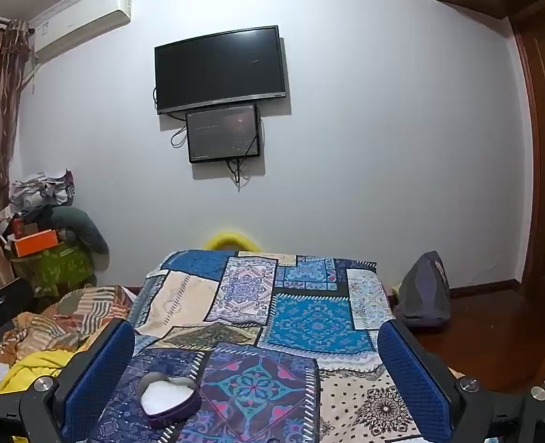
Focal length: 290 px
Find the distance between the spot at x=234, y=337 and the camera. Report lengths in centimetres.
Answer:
59.2 centimetres.
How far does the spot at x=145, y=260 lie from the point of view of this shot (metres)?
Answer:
1.757 metres.
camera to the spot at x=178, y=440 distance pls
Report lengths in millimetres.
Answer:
305 millimetres.
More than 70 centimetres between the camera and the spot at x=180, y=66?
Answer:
Yes.
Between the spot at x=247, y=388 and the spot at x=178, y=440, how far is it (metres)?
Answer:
0.142 metres.
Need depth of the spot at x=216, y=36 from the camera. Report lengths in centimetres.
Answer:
138.8 centimetres.
